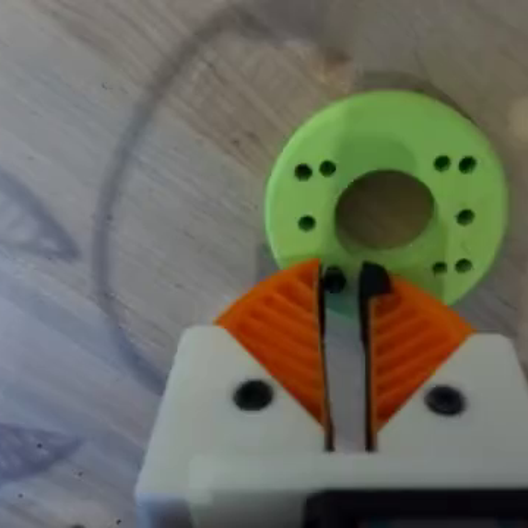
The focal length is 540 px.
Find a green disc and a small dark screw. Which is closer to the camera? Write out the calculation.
Green disc: pixel (383, 131), depth ≈ 18.5 cm
Small dark screw: pixel (253, 396), depth ≈ 14.0 cm
Comparison: 14.0 < 18.5
Answer: small dark screw
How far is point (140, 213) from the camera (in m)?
0.217
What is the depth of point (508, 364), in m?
0.150
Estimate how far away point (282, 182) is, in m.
0.192
